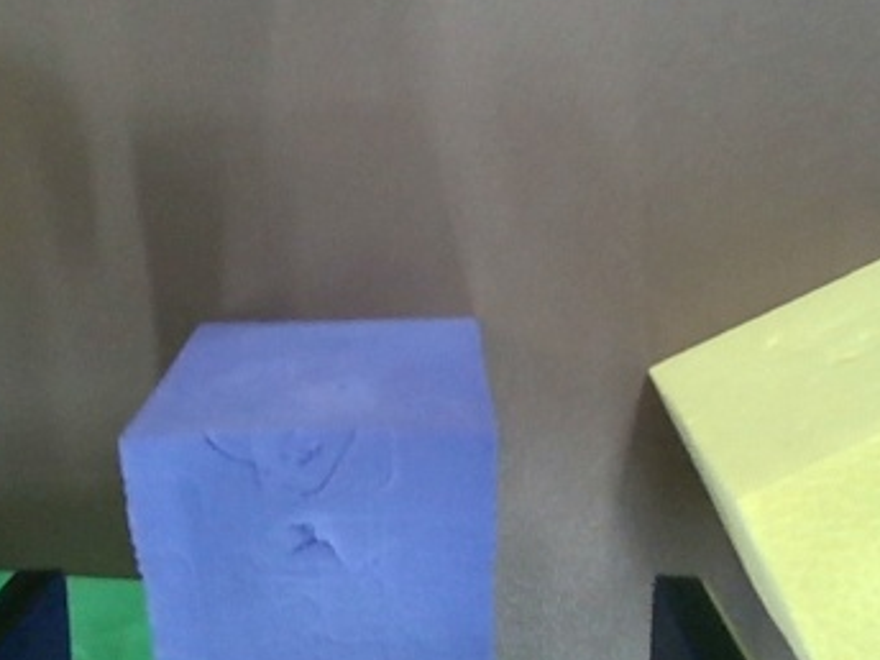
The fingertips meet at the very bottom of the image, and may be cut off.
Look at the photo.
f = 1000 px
| offset to the purple foam cube at x=315, y=533, gripper frame | Left by 0.6 centimeters, up by 2.2 centimeters and back by 1.3 centimeters. |
